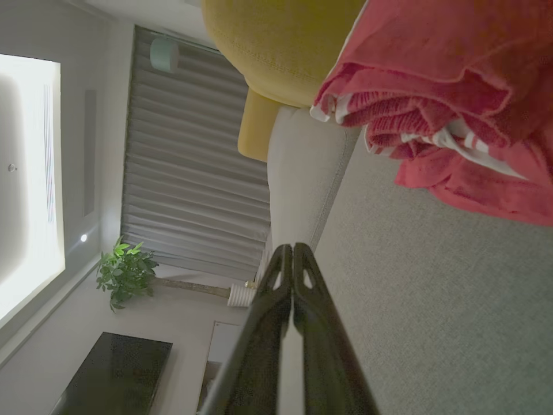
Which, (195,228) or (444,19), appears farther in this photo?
(195,228)

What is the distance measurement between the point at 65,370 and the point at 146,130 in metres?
2.802

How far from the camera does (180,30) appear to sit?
2.855 m

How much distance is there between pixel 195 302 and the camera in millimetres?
3757

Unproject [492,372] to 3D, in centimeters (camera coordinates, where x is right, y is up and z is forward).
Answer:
(11.1, -8.5, 13.1)

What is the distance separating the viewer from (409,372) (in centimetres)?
18.3

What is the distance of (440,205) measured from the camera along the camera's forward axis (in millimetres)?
195

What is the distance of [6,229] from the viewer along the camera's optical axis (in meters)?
2.674

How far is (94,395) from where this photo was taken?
2336 millimetres

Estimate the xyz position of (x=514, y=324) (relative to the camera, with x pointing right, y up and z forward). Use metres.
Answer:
(0.118, -0.058, 0.128)

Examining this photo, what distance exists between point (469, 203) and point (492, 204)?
16 millimetres

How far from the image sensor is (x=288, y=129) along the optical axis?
4.900ft

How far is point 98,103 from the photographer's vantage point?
357.8cm

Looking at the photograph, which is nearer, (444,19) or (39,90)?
(444,19)

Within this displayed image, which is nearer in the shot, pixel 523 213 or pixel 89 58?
pixel 523 213

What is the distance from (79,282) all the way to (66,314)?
0.585 m

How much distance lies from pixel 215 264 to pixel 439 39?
457.0 centimetres
